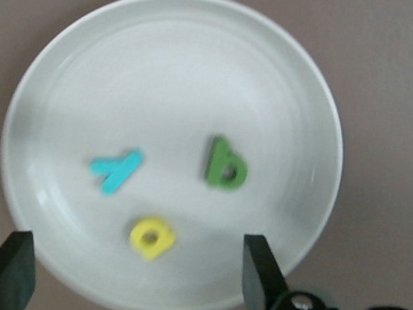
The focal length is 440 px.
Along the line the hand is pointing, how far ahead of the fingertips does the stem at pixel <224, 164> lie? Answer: 11.4 centimeters.
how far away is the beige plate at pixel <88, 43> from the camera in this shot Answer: 25.5 centimeters.
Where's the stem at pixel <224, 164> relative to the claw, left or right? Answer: Right.
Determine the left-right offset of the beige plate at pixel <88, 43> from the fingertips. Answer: 3.6 centimeters left.
